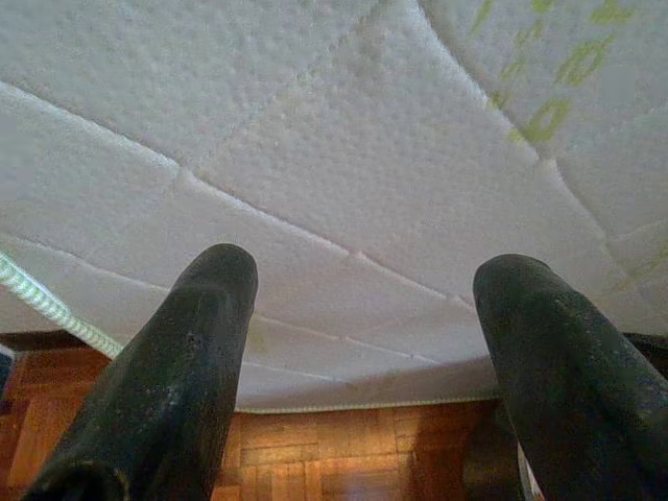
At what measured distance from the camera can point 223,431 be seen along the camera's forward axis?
0.248 feet

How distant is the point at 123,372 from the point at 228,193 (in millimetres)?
137

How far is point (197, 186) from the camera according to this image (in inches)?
7.22

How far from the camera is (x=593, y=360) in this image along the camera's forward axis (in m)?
0.06

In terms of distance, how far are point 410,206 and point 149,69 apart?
0.407ft

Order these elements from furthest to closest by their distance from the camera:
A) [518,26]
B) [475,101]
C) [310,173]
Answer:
[310,173]
[475,101]
[518,26]

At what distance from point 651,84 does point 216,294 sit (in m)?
0.17

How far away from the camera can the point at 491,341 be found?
0.10 meters

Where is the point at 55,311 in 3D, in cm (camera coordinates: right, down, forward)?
(-18.3, 4.0, 27.8)

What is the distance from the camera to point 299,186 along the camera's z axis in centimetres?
18.7

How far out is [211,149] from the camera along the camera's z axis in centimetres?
16.6

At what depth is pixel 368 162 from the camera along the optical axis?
17.6 cm

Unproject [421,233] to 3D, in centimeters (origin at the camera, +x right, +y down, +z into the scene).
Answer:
(4.7, -1.0, 22.4)

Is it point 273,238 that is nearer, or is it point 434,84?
point 434,84

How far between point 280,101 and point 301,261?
113 mm

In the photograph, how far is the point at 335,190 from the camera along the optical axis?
0.626ft

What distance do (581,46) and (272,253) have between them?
16.6 centimetres

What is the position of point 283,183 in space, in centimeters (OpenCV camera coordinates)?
(-2.2, -3.0, 18.5)

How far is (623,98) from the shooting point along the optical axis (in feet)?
0.50

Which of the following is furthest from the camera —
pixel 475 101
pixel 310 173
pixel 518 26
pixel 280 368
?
pixel 280 368

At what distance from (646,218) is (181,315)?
250 millimetres

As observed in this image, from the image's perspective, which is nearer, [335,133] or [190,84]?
[190,84]

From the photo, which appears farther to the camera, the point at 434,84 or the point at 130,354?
the point at 434,84
